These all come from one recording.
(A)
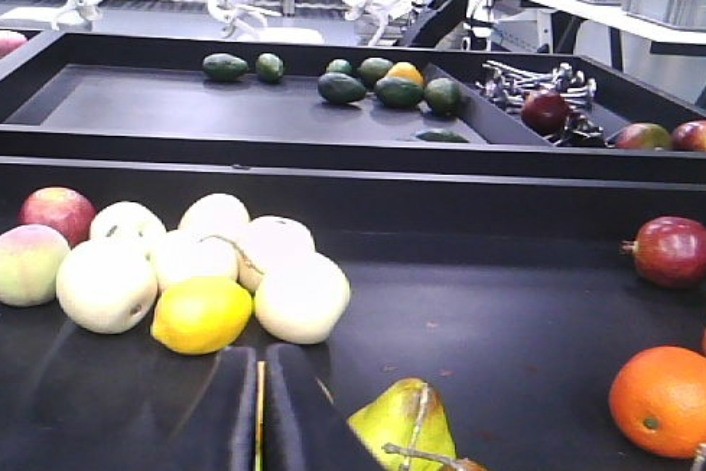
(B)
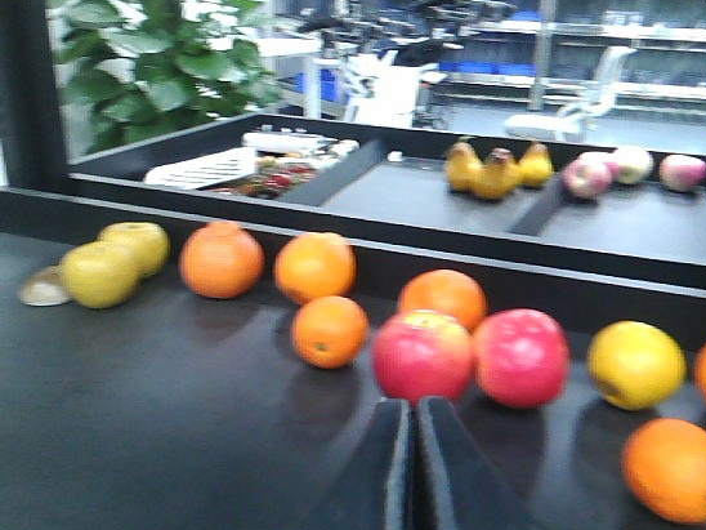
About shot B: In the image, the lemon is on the right.
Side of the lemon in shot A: left.
